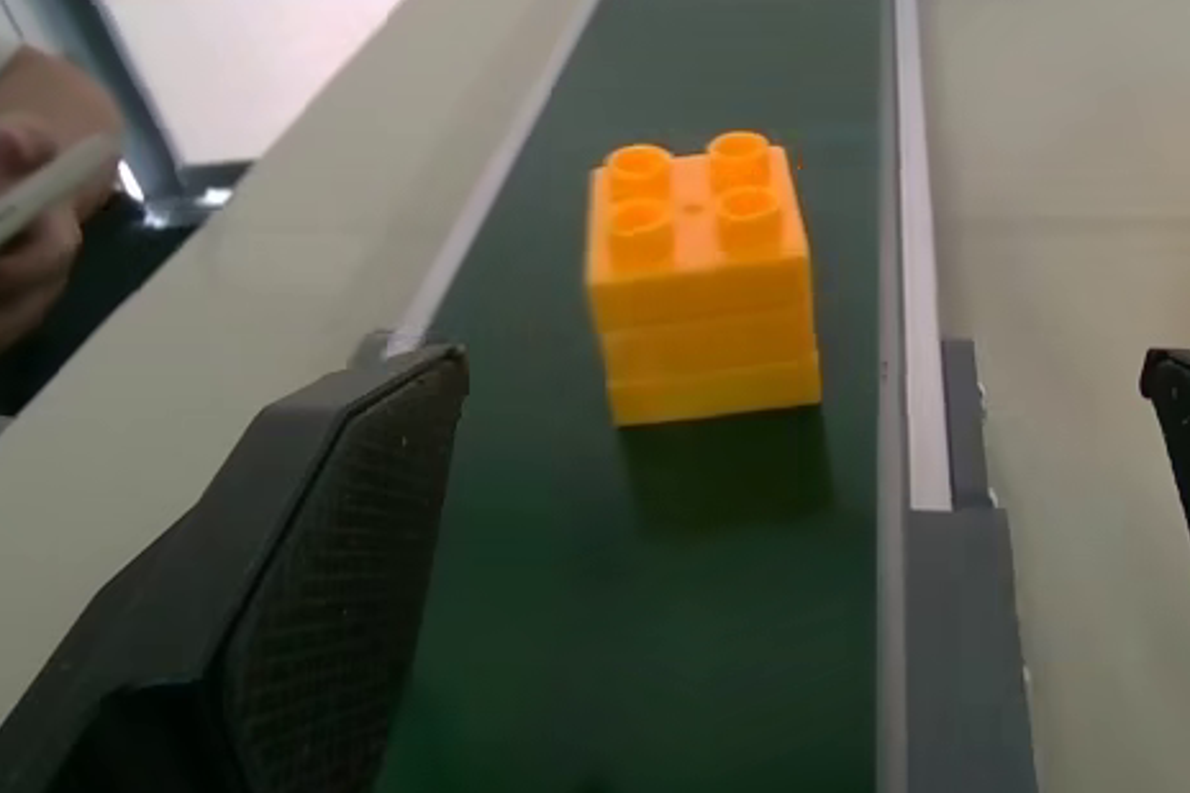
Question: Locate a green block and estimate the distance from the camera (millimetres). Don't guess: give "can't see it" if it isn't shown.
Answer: can't see it

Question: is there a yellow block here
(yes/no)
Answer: yes

